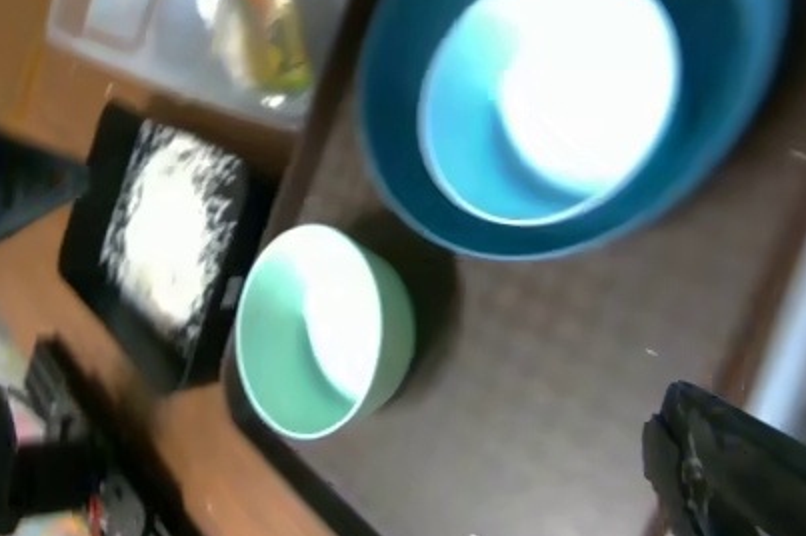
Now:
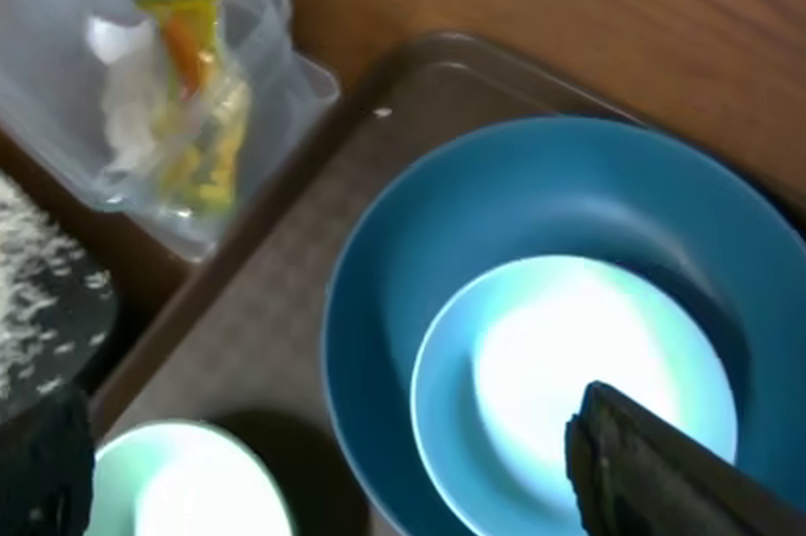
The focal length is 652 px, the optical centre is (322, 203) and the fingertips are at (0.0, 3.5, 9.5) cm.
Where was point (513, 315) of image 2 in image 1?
[518, 42]
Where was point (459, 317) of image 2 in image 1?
[459, 66]
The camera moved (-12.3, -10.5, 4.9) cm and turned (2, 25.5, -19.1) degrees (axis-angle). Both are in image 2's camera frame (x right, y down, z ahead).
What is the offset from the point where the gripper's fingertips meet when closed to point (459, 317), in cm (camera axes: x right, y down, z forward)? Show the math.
Match in image 1: (459, 66)
Lens distortion: small
Corrected for the turn = (459, 66) rotated by (-2, -25.5, 19.1) degrees = (203, 94)
Parallax in x = 203 - 459 = -256 px
Pixels from centre = 203 - 322 = -119 px
Depth = (focal length * move right - pixels from centre * move ahead) / parallax = (652 * (-12.3) - (-119) * 4.9) / (-256) = (-8019.6 - (-583.1)) / (-256) = -7436.5 / (-256) = 29.0 cm
Right of the camera = (x - centre x) * depth / focal length = (459 - 322) * 29.0 / 652 = 6.1 cm
Down from the camera = (y - centre y) * depth / focal length = (317 - 203) * 29.0 / 652 = 5.1 cm
From the fingertips = (right, down, depth) - fingertips = (6.1, 5.1, 29.0) - (0.0, 3.5, 9.5) = (6.1, 1.6, 19.5) cm
Would the fingertips close on that exact spot? no
